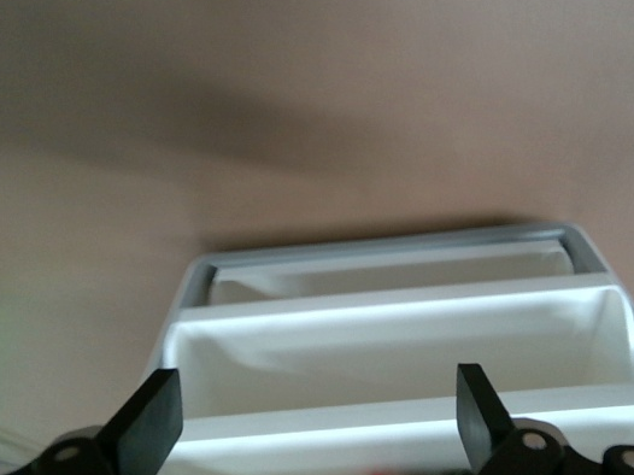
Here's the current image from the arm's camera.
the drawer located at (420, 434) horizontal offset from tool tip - 4 centimeters to the right
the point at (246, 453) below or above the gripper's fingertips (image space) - below
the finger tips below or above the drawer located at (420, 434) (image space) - above
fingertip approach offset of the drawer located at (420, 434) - 4 centimeters
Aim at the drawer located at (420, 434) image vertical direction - down
